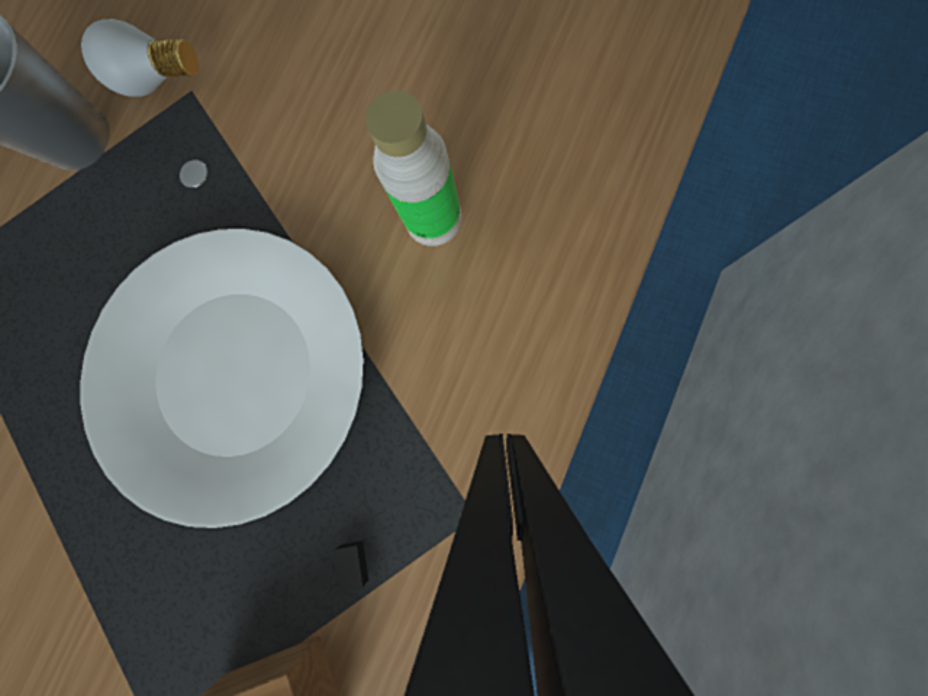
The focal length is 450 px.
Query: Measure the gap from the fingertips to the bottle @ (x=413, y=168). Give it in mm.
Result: Around 185 mm, I'd say.
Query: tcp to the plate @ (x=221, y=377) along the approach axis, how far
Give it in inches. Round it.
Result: The plate @ (x=221, y=377) is 8 in ahead.
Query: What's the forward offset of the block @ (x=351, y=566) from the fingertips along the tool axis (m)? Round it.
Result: Approximately 0.11 m.
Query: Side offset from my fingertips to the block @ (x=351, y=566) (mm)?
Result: That's 89 mm left.
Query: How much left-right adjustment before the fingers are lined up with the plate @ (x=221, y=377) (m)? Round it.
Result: About 0.20 m left, I think.
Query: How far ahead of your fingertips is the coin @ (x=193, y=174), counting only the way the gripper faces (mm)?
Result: 306 mm forward.
